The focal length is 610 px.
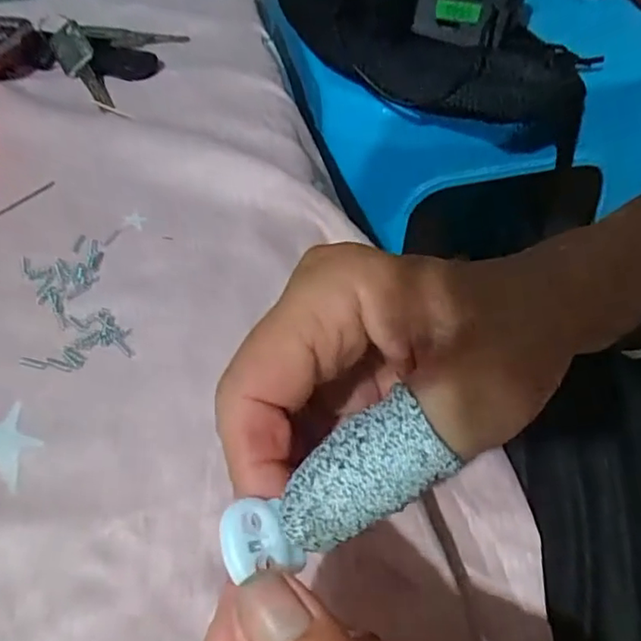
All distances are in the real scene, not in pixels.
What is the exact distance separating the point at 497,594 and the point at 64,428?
17.8 centimetres

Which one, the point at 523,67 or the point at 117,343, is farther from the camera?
the point at 523,67

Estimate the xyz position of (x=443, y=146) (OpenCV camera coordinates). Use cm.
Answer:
(8.7, -12.3, 43.0)

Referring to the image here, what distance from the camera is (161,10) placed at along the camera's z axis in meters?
0.440

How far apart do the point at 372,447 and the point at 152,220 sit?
21.3 centimetres

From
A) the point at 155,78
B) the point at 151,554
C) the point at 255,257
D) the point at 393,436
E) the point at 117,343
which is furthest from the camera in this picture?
the point at 155,78

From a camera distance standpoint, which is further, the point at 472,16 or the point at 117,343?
the point at 472,16

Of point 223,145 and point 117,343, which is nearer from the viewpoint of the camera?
point 117,343

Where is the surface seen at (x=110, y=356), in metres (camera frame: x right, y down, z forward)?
(-0.091, 0.015, 0.263)

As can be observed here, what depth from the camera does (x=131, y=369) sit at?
0.259 meters

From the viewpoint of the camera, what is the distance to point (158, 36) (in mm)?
426

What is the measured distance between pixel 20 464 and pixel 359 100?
1.010ft

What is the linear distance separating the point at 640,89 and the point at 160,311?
1.284 feet

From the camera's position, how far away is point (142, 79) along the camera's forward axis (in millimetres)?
395

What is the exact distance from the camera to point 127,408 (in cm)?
24.7

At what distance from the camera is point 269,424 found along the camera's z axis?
0.157 m

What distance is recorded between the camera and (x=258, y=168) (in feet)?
1.073

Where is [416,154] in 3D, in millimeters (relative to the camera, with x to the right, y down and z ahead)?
(68, -117, 429)

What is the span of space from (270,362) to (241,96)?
0.271m

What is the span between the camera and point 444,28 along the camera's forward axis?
1.405 ft

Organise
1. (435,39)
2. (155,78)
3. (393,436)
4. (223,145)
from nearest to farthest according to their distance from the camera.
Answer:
(393,436) → (223,145) → (155,78) → (435,39)

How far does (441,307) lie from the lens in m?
0.165

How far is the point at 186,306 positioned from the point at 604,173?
0.363 meters
